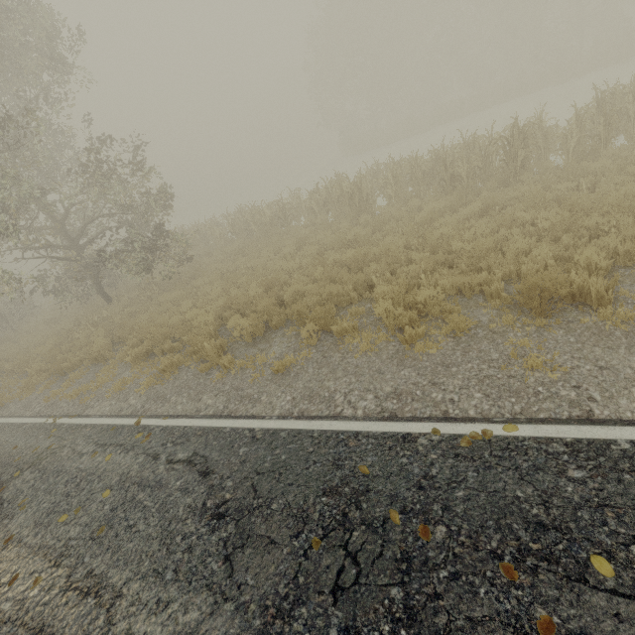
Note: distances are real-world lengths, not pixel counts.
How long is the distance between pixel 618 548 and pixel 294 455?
3.23 meters

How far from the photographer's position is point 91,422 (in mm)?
7188

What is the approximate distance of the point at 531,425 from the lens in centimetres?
354

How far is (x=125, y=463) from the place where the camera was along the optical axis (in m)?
5.45

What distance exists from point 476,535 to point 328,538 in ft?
4.61

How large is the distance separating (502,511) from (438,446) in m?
0.88

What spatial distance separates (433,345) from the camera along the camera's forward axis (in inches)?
208

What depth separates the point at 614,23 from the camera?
2814 cm

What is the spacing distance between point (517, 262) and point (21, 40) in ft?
55.5

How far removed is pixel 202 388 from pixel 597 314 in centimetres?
718

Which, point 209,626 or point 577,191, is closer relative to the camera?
point 209,626

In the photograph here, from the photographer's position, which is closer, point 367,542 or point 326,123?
point 367,542

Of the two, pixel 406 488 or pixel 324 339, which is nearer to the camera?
pixel 406 488

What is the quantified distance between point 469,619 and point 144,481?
181 inches

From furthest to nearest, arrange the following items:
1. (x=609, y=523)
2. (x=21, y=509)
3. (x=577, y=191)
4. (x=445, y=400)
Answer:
(x=577, y=191) > (x=21, y=509) > (x=445, y=400) > (x=609, y=523)

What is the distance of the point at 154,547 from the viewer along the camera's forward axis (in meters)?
3.87

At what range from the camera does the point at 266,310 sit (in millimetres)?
8312

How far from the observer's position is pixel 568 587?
236cm

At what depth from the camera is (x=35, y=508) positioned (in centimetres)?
529

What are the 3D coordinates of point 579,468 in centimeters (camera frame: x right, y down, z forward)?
(247, 143, 299)

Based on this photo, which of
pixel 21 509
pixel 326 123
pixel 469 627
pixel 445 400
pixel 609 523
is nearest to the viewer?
pixel 469 627

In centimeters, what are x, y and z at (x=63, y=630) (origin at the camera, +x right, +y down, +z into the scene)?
(-273, 337, 342)
